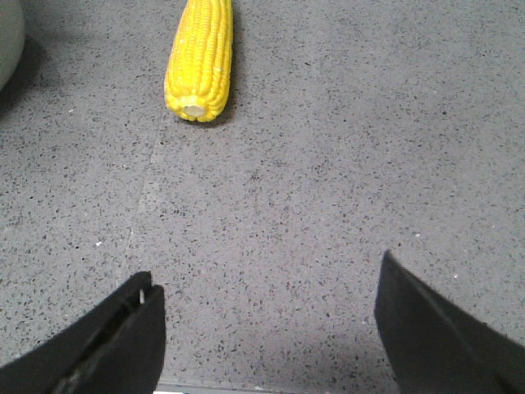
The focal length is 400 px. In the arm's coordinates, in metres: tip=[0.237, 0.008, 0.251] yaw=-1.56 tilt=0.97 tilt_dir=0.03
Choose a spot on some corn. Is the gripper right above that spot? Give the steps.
Corn: pixel (198, 74)
Spot straight below the gripper: (279, 385)
Gap right in the picture ≈ -0.053 m
Gap up in the picture ≈ 0.209 m
Picture right, in the arm's axes = (cos(yaw), sin(yaw)) = (cos(-1.56), sin(-1.56)) = (0.011, -1.000)
Picture up, in the arm's axes = (-sin(yaw), cos(yaw)) = (1.000, 0.011)
Move = gap right * picture right + gap up * picture up = -0.053 * (0.011, -1.000) + 0.209 * (1.000, 0.011) = (0.208, 0.055) m
Goal = tip + move = (0.237, 0.008) + (0.208, 0.055) = (0.445, 0.063) m
Length of the move = sqrt(0.208^2 + 0.055^2) = 0.215 m
Lined up (within 0.02 m)? 0.215 >= 0.02, so no
